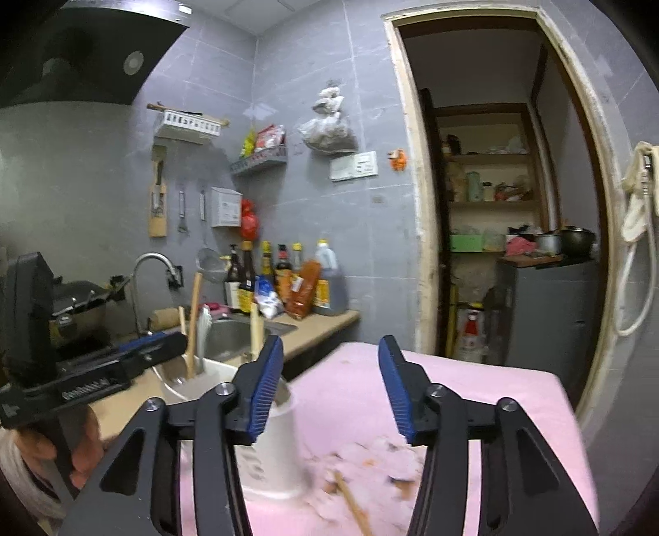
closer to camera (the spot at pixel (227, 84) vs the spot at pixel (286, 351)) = The spot at pixel (286, 351)
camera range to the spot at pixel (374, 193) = 80.0 cm
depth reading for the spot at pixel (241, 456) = 16.6 cm
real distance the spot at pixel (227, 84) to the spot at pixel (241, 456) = 138.0 cm
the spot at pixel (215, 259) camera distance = 96.2 cm
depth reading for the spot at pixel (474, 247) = 162.8 cm
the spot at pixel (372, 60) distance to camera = 70.1 cm
